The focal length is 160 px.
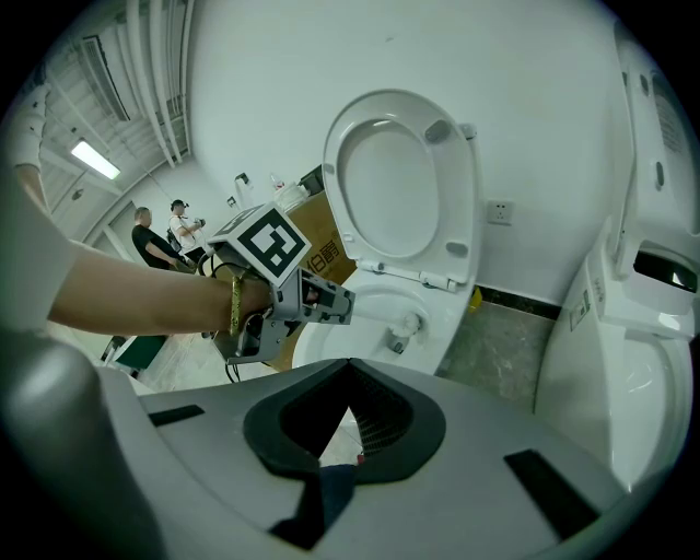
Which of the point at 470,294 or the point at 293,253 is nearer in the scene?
the point at 293,253

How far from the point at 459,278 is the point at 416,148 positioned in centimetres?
25.9

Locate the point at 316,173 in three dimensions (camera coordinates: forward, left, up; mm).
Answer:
(653, 143, 468)

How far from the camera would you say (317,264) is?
678 mm

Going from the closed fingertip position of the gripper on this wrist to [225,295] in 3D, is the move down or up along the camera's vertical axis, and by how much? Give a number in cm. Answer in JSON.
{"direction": "up", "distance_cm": 3.6}

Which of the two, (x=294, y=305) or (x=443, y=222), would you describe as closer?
(x=294, y=305)

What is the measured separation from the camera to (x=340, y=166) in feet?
1.156

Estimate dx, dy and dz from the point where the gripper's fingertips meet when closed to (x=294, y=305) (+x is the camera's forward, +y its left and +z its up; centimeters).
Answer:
(5.5, 4.8, 2.6)

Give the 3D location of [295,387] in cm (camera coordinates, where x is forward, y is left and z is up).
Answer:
(6.9, 2.5, -5.2)

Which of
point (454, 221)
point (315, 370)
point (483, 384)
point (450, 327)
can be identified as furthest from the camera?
point (483, 384)

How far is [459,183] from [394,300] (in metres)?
0.373

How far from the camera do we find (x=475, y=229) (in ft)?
0.779

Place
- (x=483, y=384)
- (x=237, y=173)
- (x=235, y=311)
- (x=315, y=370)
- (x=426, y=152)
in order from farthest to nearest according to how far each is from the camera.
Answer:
(x=237, y=173) → (x=483, y=384) → (x=426, y=152) → (x=235, y=311) → (x=315, y=370)

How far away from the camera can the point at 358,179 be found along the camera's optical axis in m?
0.353

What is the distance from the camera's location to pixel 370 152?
0.290 meters

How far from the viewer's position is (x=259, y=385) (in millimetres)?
68

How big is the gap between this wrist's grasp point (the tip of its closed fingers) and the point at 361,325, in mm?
451

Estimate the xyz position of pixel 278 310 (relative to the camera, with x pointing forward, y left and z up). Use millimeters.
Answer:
(149, 67, -29)

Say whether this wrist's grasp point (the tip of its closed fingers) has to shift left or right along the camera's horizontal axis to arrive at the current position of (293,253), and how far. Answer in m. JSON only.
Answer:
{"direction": "left", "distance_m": 0.048}

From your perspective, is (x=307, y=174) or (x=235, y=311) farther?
(x=307, y=174)

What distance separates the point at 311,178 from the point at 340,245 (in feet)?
1.116

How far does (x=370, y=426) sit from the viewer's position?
80mm

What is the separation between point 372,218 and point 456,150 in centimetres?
23.8

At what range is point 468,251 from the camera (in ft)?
0.847

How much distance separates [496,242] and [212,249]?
29.44 inches

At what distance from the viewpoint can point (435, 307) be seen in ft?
1.163

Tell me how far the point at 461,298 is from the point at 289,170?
110.2cm
